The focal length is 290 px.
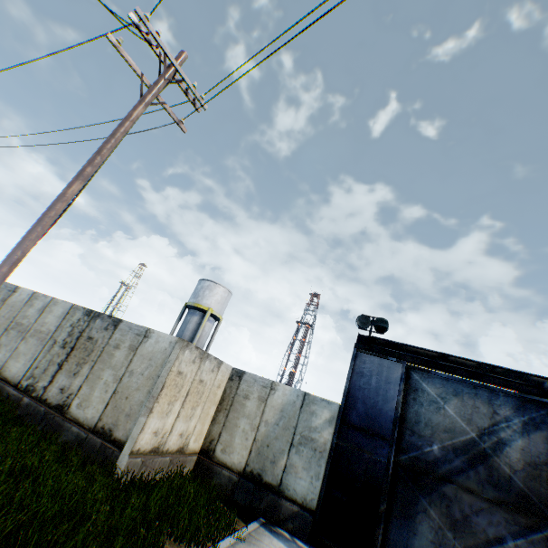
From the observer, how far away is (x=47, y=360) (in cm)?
945

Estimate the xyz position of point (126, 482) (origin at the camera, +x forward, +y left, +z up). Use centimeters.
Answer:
(694, 350, -495)

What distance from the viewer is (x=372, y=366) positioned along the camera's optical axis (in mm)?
9538

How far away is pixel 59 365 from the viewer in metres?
9.19

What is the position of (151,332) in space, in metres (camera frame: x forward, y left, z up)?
(8.78, 3.68, -1.77)

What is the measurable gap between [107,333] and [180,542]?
5939mm

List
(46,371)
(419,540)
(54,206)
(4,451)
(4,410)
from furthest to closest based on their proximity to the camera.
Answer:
(46,371)
(4,410)
(419,540)
(4,451)
(54,206)

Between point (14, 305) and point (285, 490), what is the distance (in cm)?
1192

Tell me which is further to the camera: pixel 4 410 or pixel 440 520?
pixel 4 410

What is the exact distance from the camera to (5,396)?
29.5 ft

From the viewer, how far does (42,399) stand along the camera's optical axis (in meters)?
8.73

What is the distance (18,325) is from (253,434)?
9376 millimetres

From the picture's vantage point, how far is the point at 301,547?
7415 mm

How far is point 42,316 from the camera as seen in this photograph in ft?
34.8

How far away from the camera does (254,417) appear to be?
32.3 feet

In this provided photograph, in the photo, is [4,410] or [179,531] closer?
[179,531]

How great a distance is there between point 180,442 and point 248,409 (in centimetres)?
233

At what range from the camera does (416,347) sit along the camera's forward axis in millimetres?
9674

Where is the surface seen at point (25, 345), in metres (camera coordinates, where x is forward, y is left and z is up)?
(10.07, 8.49, -2.48)

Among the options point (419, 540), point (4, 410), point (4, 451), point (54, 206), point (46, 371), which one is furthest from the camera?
point (46, 371)

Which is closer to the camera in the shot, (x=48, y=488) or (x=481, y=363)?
(x=48, y=488)

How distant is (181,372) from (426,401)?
7348 millimetres

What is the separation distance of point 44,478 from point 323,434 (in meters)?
6.89
